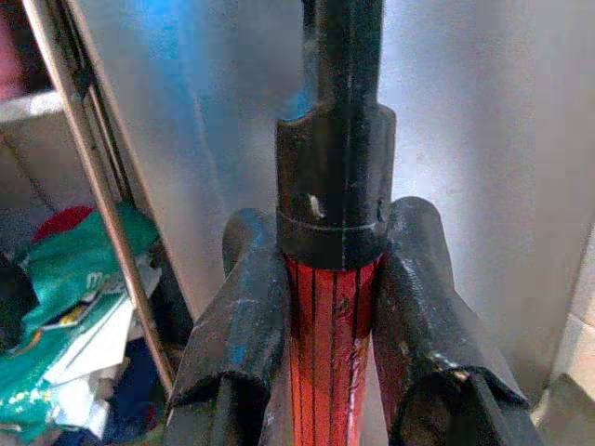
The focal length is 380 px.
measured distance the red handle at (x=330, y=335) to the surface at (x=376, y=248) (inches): 0.9
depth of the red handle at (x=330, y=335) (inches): 3.2
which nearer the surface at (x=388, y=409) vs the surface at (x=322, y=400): surface at (x=388, y=409)
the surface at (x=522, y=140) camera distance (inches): 16.3
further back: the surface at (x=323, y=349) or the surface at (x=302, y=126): surface at (x=323, y=349)
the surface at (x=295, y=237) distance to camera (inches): 2.9
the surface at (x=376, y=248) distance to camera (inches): 2.9
